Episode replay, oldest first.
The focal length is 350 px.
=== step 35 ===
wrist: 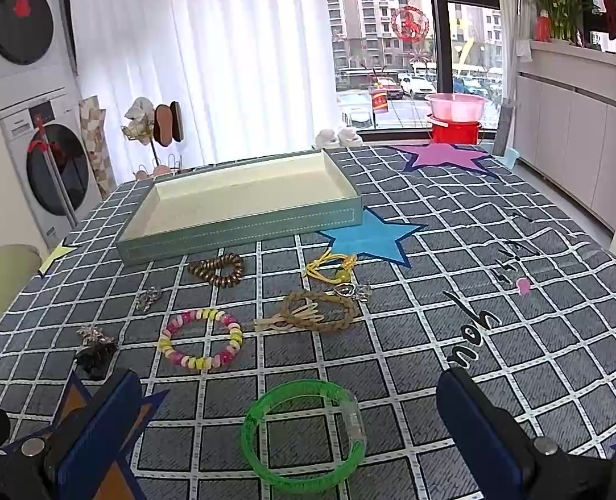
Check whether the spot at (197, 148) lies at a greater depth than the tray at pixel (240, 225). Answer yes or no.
Yes.
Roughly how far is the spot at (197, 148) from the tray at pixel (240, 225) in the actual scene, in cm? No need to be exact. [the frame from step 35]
186
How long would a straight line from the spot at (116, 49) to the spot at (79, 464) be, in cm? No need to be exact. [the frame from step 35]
237
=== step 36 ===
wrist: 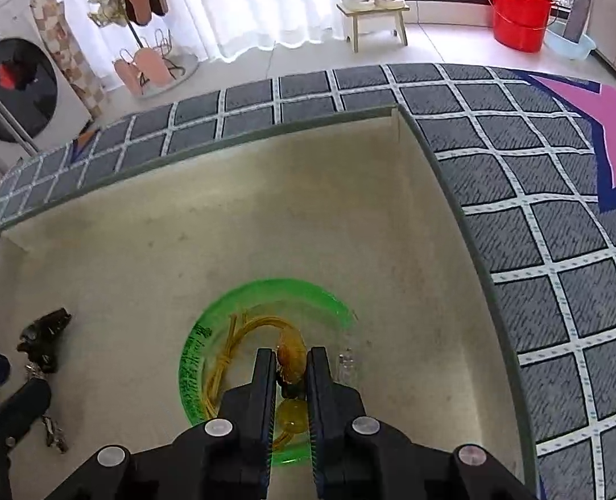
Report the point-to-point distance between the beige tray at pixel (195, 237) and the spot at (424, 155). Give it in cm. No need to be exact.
12
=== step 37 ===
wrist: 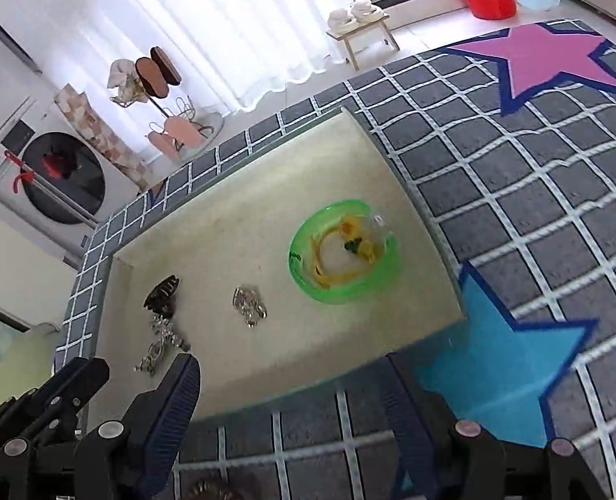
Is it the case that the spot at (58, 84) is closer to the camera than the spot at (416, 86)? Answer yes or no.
No.
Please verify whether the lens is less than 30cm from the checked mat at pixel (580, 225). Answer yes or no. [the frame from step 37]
Yes.
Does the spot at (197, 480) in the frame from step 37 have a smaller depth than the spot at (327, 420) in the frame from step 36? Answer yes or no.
No.
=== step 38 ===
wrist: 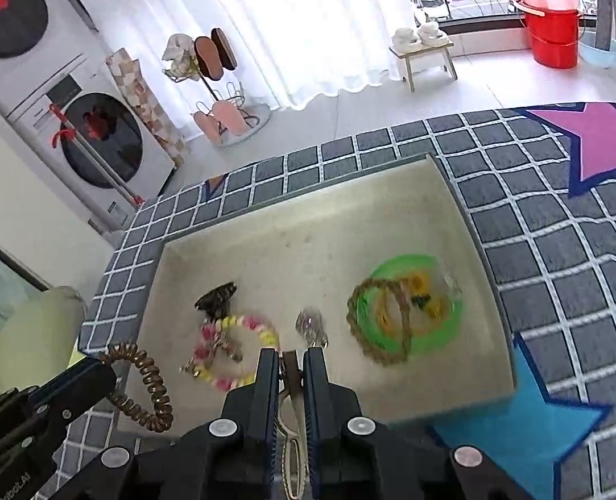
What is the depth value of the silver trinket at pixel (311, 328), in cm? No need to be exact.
25
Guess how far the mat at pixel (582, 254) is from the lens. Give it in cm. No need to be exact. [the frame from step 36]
14
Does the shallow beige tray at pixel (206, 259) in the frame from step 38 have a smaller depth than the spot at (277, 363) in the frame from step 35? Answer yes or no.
No.
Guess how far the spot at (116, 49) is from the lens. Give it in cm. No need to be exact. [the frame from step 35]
167
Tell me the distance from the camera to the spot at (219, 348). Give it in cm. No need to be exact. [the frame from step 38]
27
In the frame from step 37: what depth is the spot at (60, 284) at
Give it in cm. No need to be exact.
93
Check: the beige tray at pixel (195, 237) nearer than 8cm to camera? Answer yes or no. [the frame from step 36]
No.
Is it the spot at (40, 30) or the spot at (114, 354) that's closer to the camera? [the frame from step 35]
spot at (114, 354)
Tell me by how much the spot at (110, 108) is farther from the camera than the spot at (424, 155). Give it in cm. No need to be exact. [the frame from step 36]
138
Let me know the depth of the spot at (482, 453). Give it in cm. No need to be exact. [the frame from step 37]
6
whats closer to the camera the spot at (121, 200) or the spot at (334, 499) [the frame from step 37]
spot at (334, 499)
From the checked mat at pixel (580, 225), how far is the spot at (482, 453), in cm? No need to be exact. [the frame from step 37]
17
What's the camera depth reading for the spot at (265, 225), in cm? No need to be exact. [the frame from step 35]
38
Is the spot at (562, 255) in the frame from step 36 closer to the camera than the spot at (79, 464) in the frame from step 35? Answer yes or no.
No.
